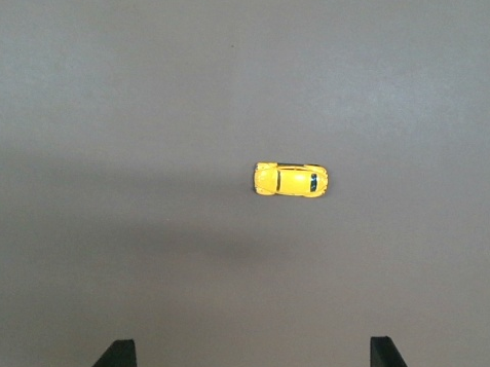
Does the car @ x=291, y=179 surpass 2 centimetres in width?
yes
Along whichever side is longest, how long is the car @ x=291, y=179? Use centimeters. Digits only.
10.8
Depth of the car @ x=291, y=179 from the viewer? Use centimeters. Digits only.
56.9
